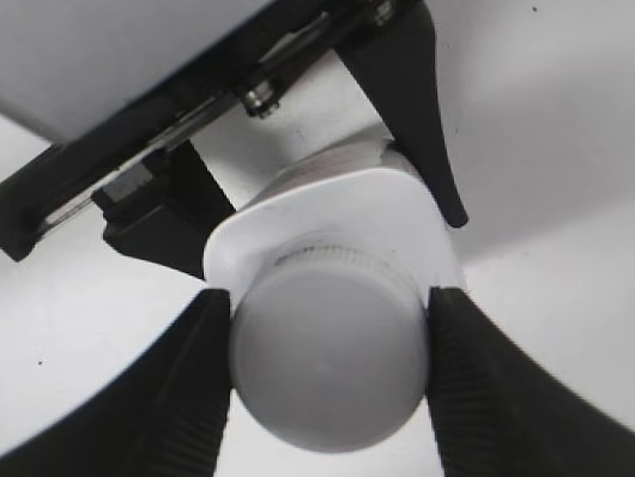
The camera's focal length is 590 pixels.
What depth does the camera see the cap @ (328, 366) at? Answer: 9.9 centimetres
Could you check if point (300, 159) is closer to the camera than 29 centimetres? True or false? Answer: true
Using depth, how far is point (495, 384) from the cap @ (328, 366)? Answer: 2.8 centimetres
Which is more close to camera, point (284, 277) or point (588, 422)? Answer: point (588, 422)
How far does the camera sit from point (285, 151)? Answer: 21.9 centimetres
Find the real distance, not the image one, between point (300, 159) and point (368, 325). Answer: 13.0 centimetres
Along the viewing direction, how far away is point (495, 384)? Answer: 8.3 centimetres
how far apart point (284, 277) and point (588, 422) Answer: 4.9 centimetres
